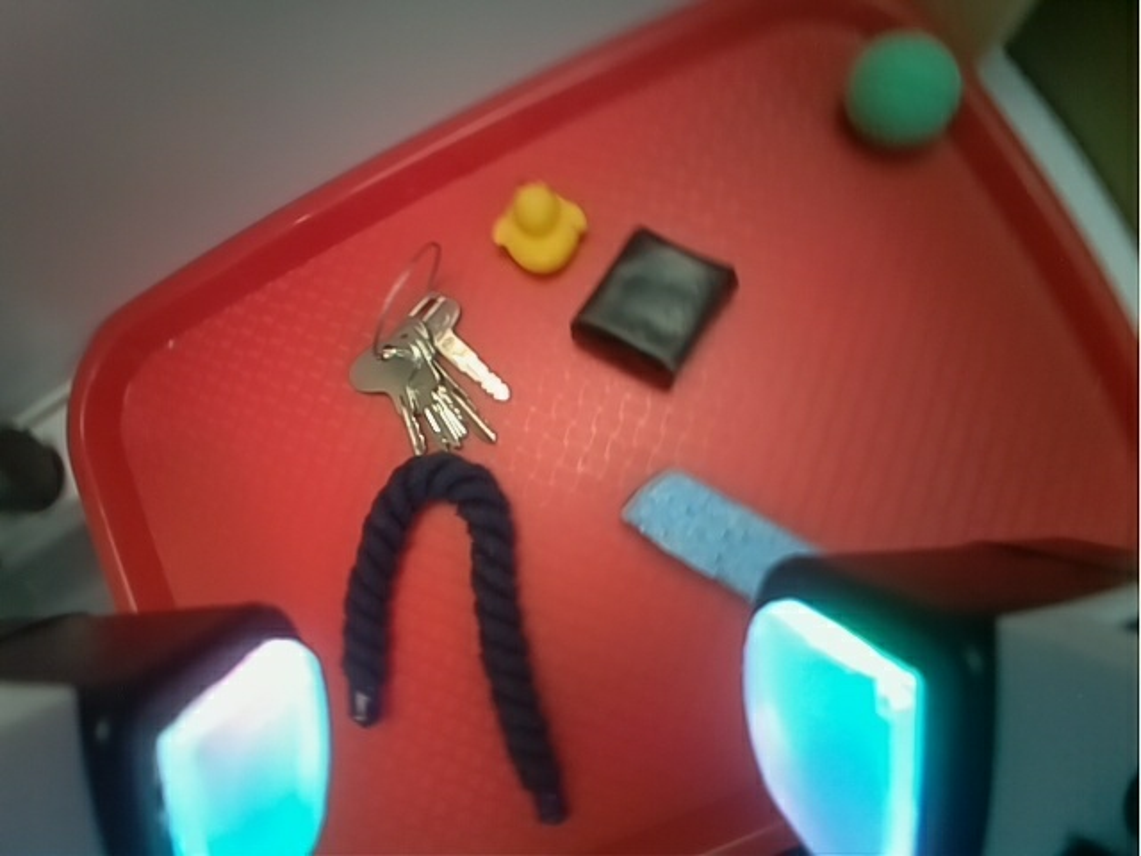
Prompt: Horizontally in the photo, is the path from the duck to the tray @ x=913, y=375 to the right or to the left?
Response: right

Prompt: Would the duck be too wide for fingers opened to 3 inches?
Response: No.

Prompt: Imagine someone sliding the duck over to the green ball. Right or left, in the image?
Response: right

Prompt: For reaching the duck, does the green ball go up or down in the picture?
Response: down

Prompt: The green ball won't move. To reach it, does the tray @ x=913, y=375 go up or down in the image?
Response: up

